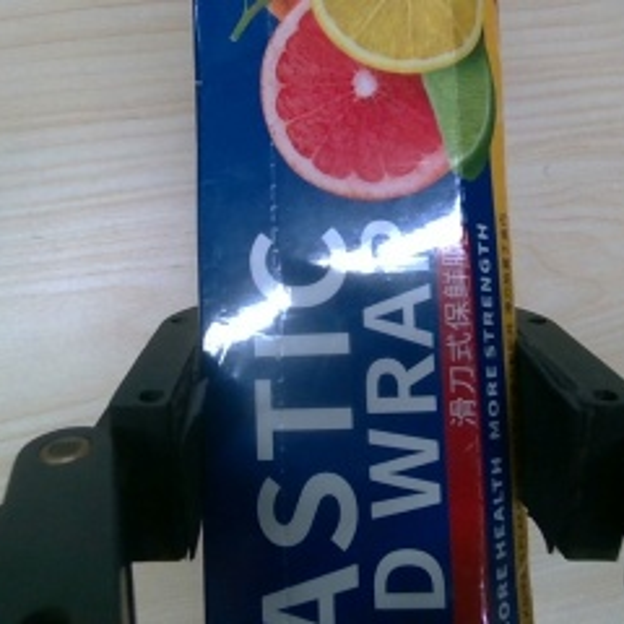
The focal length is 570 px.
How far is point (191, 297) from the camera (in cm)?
18.6
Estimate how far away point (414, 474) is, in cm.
7.4
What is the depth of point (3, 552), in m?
0.051
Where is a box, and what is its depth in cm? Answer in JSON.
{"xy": [365, 521], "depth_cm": 7.3}
